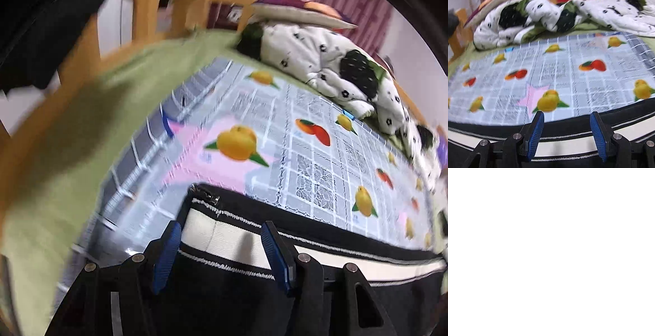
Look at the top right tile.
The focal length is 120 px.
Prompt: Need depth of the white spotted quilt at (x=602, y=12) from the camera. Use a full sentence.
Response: In camera coordinates, the white spotted quilt at (x=602, y=12) has a depth of 0.479 meters.

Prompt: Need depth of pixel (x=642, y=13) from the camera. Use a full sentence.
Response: In camera coordinates, pixel (x=642, y=13) has a depth of 0.535 meters.

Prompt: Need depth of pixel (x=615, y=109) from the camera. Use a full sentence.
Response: In camera coordinates, pixel (x=615, y=109) has a depth of 0.203 meters.

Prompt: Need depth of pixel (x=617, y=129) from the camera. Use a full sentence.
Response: In camera coordinates, pixel (x=617, y=129) has a depth of 0.171 meters.

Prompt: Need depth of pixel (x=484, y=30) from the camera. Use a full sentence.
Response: In camera coordinates, pixel (x=484, y=30) has a depth of 0.544 meters.

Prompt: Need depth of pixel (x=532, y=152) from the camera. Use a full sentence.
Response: In camera coordinates, pixel (x=532, y=152) has a depth of 0.072 meters.

